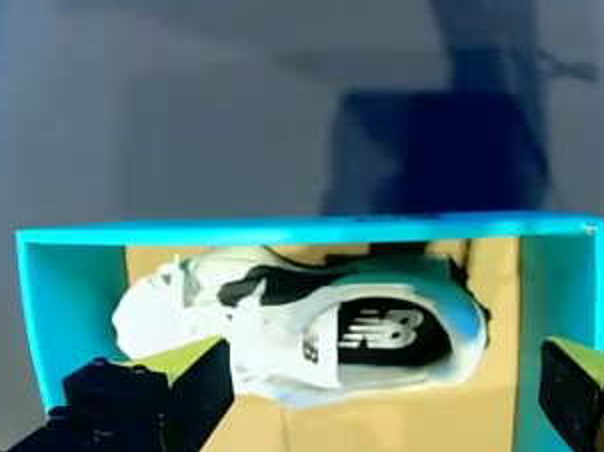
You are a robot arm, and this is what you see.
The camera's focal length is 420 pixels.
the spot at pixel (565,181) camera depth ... 30.9 centimetres
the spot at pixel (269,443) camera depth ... 36.7 centimetres
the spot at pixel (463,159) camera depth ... 32.6 centimetres
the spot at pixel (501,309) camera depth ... 32.2 centimetres
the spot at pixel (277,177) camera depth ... 35.7 centimetres
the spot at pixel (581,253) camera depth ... 20.3 centimetres
